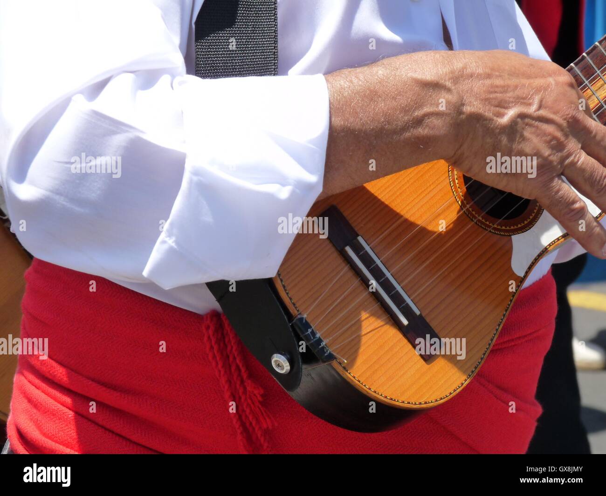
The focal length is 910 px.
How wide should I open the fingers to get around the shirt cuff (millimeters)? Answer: Approximately 77 millimeters.
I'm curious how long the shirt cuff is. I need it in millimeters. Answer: Approximately 132 millimeters.
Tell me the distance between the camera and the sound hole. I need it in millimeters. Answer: Approximately 676 millimeters.
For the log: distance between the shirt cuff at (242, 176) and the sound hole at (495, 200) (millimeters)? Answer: Approximately 238 millimeters.
